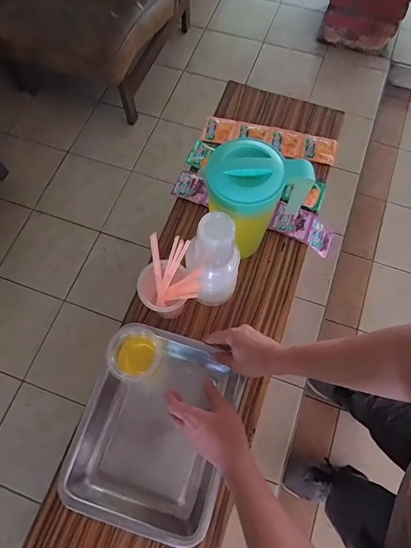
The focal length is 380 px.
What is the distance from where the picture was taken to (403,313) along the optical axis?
1498mm

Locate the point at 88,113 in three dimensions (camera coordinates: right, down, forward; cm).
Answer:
(-51.9, -71.0, 166.5)

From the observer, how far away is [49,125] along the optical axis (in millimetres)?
1654

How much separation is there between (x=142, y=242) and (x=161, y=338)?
81.8 cm

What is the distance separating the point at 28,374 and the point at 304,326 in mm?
965

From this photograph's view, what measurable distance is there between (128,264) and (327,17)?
144.8 cm

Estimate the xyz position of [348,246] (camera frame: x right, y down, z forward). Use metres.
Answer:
(0.572, -0.110, 1.505)

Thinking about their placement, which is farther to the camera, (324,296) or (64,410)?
(324,296)

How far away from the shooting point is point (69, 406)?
4.017 feet

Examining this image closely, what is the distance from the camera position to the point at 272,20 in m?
1.871

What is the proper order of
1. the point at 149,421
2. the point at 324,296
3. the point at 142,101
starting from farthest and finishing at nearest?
the point at 142,101 > the point at 324,296 > the point at 149,421

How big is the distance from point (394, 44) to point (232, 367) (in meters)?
1.787

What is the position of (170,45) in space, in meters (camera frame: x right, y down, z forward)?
(-0.169, -1.116, 1.839)

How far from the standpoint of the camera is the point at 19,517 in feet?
3.647

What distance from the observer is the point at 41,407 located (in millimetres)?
1212

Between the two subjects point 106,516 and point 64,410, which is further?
point 64,410

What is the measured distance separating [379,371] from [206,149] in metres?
0.598

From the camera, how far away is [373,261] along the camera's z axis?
1.500 meters

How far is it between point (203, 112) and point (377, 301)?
1.130 m

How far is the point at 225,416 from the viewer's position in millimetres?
553

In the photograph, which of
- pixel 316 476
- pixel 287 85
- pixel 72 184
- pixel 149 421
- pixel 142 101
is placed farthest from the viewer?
pixel 142 101

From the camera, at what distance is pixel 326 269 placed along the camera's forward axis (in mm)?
1374

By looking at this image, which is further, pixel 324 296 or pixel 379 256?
pixel 379 256
